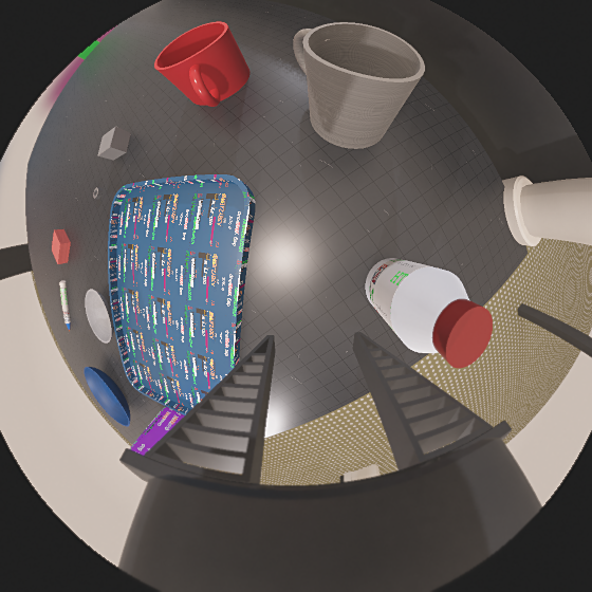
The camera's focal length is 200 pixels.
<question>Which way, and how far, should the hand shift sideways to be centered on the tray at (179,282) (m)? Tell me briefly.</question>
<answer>0.133 metres left.</answer>
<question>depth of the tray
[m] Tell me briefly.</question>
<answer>Depth: 0.189 metres.</answer>
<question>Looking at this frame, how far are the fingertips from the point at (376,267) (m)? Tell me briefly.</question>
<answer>About 0.090 metres straight-line.</answer>
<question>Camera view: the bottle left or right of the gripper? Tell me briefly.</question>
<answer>Right!</answer>
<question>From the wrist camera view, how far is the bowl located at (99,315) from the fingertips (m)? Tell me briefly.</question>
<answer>Close to 0.352 metres.</answer>
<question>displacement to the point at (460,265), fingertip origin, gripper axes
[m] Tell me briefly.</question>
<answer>Approximately 0.159 metres right, 0.037 metres up and 0.063 metres forward.</answer>
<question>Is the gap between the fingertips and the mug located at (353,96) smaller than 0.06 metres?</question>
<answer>nope</answer>
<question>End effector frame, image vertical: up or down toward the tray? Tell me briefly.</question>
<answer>In the picture, up.</answer>
